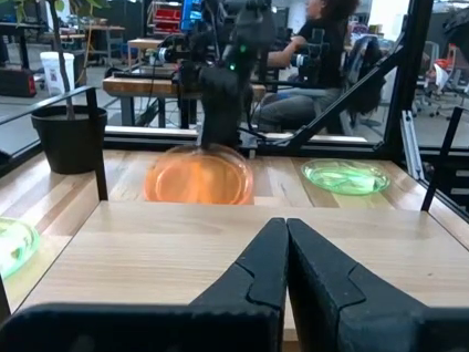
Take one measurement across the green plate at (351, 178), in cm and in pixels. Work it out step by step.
True size: about 15.9 cm
Edges: (305, 174), (389, 180)
Size in the image = sqrt((389 - 305)^2 + (180 - 174)^2) = 84 px
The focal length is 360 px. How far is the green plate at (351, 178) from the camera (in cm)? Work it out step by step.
Distance from the camera = focal length * true size / size in the image = 360 * 15.9 / 84 = 68.1 cm
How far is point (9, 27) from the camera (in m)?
4.698
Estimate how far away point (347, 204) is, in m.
0.579
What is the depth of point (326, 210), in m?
0.448
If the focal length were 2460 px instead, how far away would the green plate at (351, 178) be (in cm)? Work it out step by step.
Distance from the camera = focal length * true size / size in the image = 2460 * 15.9 / 84 = 465.6 cm
